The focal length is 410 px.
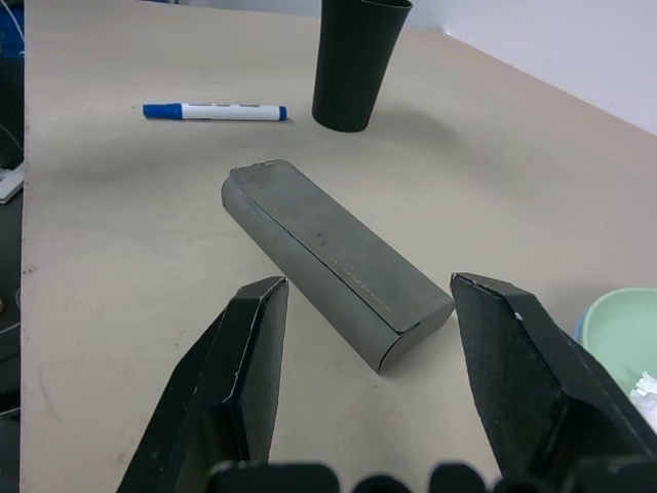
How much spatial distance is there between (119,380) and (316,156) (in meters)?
0.242

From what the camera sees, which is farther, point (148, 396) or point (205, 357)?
point (148, 396)

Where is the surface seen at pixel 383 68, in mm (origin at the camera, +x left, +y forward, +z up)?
(-59, 376, 166)

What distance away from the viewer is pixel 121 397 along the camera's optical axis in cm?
16.7

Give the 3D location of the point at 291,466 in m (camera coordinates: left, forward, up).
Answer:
(0.004, 0.052, -0.029)

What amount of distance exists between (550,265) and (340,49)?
251 millimetres

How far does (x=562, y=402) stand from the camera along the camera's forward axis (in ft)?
0.199

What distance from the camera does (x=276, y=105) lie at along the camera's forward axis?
42.2 cm

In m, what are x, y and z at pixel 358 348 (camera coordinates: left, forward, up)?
(-0.019, 0.203, -0.052)

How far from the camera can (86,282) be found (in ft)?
0.680

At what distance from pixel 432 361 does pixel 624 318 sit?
126mm

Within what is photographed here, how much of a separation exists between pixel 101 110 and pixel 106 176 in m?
0.106

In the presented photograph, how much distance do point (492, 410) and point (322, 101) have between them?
0.362 metres

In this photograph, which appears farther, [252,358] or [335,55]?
[335,55]

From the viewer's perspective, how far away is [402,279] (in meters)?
0.210

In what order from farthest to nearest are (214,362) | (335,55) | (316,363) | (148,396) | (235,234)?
(335,55) → (235,234) → (316,363) → (148,396) → (214,362)

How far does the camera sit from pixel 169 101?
38.2 centimetres

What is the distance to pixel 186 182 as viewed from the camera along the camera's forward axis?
29.0 cm

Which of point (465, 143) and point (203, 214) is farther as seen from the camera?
point (465, 143)

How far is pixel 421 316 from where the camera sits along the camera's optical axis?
0.629 feet

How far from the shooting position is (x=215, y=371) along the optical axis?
66 mm

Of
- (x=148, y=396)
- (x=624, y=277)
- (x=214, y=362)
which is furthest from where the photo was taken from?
(x=624, y=277)

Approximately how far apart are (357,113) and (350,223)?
7.70 inches
